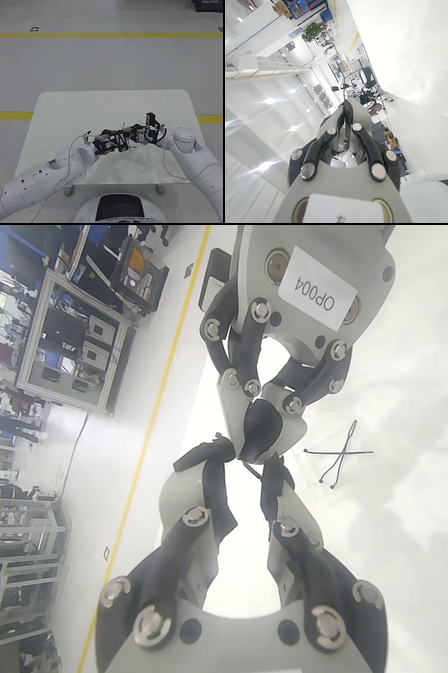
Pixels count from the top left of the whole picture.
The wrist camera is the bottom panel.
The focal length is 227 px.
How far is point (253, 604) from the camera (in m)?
0.370
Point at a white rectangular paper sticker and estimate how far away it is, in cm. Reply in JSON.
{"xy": [317, 294], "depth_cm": 10.4}
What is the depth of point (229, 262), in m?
0.171
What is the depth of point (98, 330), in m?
2.696
